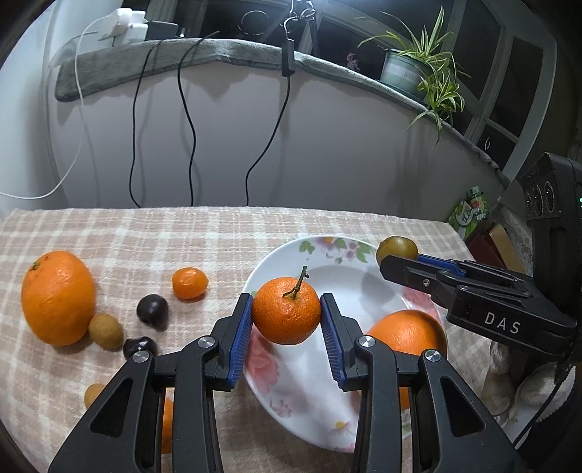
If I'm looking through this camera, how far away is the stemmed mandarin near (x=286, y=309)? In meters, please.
Around 0.103 m.
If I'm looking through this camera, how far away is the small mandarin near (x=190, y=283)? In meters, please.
Around 0.152 m.
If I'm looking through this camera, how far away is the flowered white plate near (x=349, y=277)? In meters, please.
Around 0.199 m.
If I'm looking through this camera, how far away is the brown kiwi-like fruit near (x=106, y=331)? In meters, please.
Around 0.104 m.
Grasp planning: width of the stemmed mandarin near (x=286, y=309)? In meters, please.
Around 0.035 m.
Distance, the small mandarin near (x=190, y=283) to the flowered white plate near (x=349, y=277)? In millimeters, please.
Around 137 mm.
